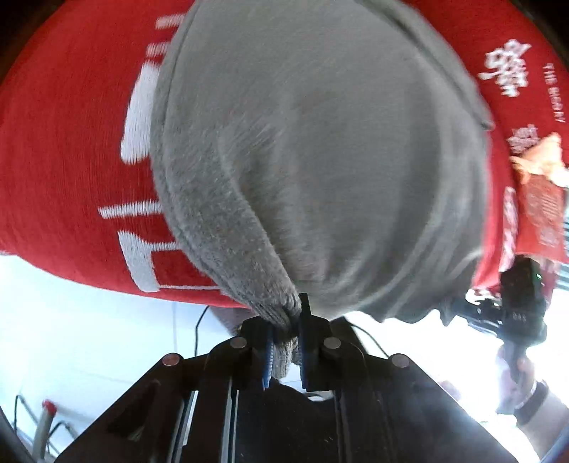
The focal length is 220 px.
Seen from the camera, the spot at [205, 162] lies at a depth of 7.7 cm.
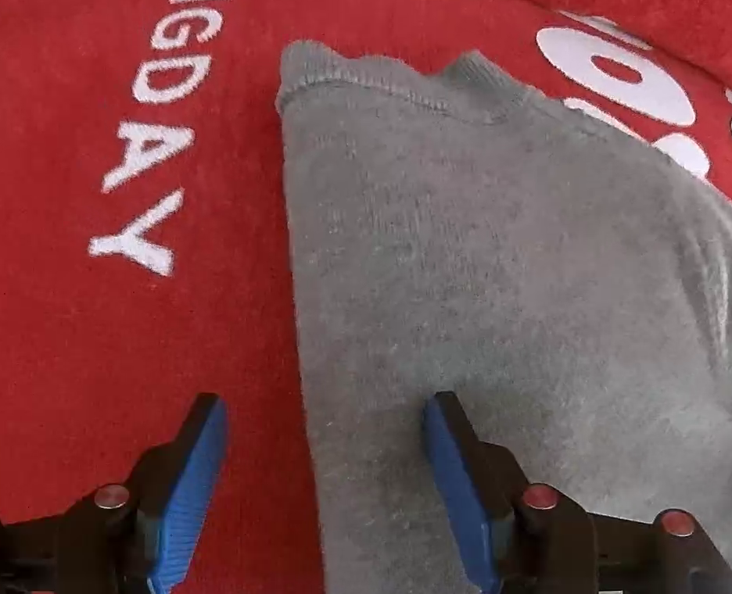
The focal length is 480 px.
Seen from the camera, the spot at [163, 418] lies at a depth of 15.2 cm.
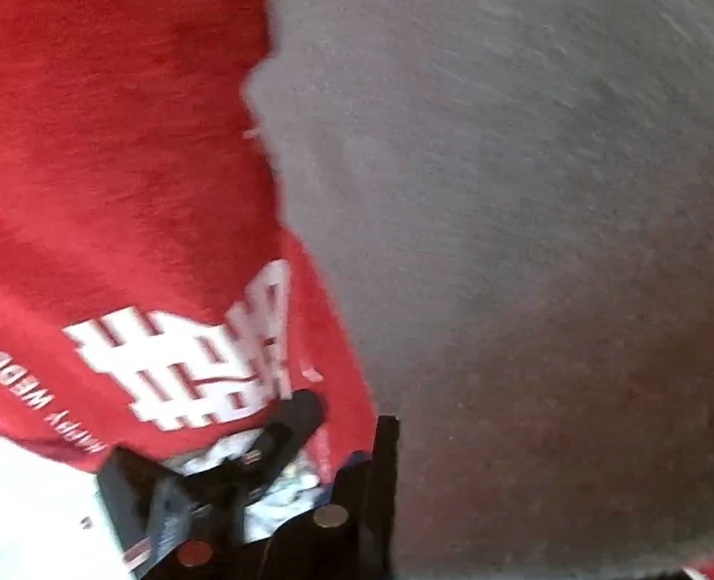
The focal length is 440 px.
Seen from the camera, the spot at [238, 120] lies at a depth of 30.1 cm.
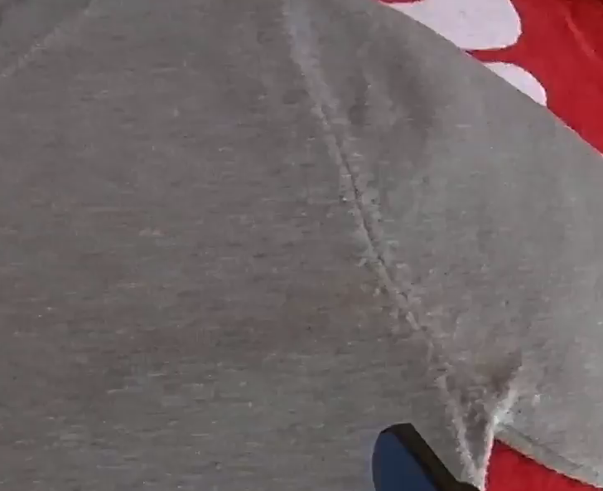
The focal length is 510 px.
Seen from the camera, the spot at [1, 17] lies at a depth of 19.2 cm.
